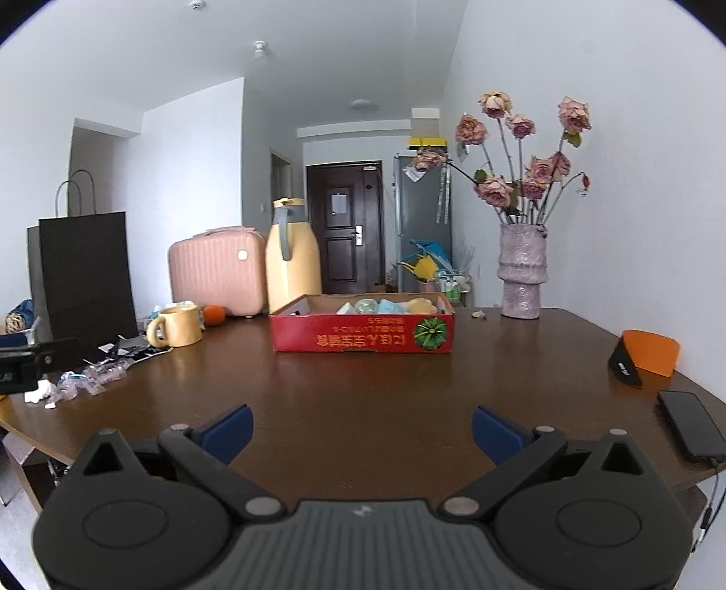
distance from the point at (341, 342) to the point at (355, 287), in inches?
Straight line: 184.3 in.
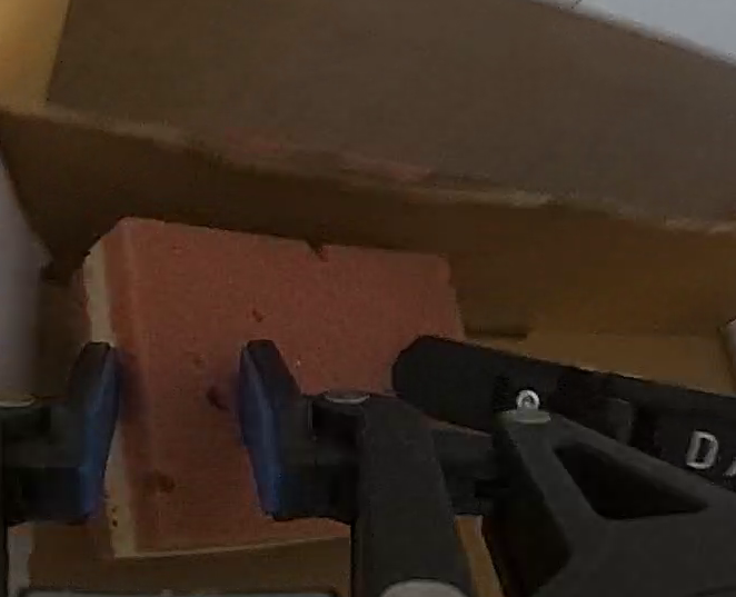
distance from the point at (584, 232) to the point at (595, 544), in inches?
Straight line: 6.9 in.
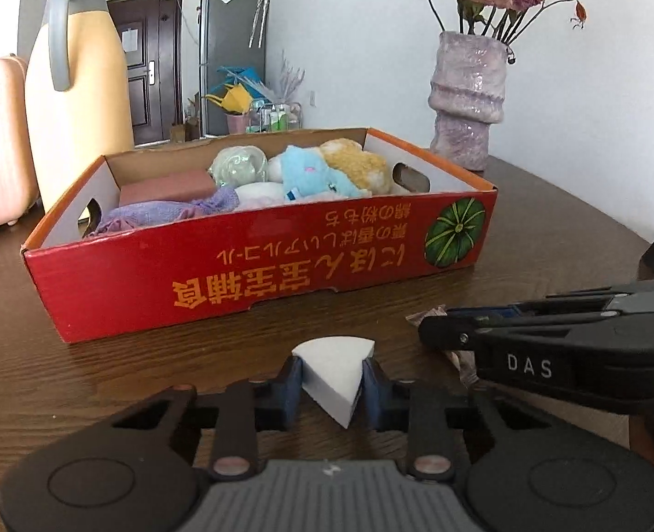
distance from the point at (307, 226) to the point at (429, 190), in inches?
Straight line: 6.7 in.
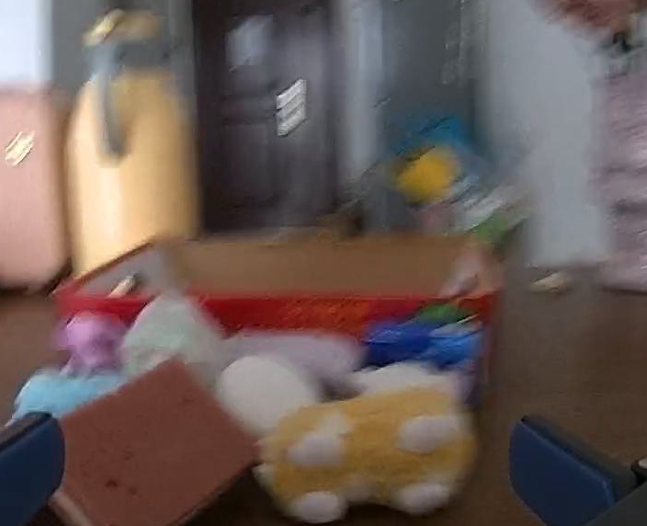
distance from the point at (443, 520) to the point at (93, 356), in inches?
Straight line: 10.1 in.
